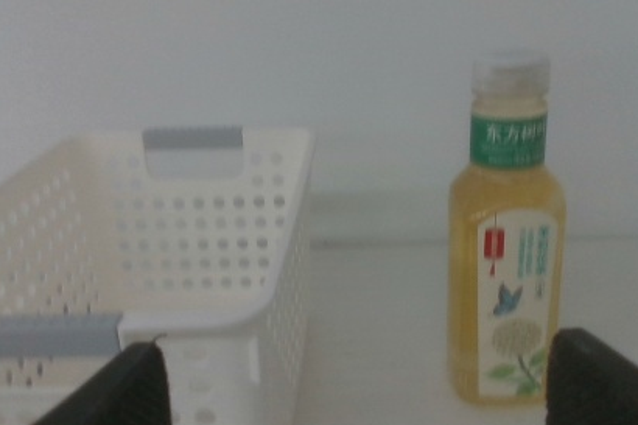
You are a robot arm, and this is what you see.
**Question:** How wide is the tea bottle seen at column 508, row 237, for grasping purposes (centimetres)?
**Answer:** 6.1

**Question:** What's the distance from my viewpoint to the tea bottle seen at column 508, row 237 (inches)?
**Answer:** 14.8

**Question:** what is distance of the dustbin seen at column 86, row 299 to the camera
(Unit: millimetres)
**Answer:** 521

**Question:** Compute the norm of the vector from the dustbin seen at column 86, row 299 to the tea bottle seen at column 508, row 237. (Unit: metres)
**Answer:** 0.317

